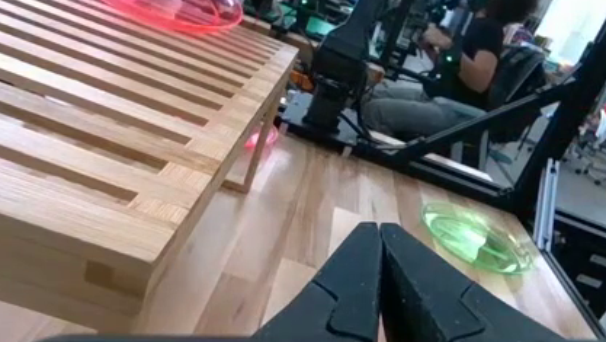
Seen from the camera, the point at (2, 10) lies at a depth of 275 millimeters.
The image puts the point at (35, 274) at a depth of 144 millimeters.
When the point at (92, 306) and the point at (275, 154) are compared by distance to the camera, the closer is the point at (92, 306).
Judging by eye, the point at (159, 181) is 177 millimeters from the camera.
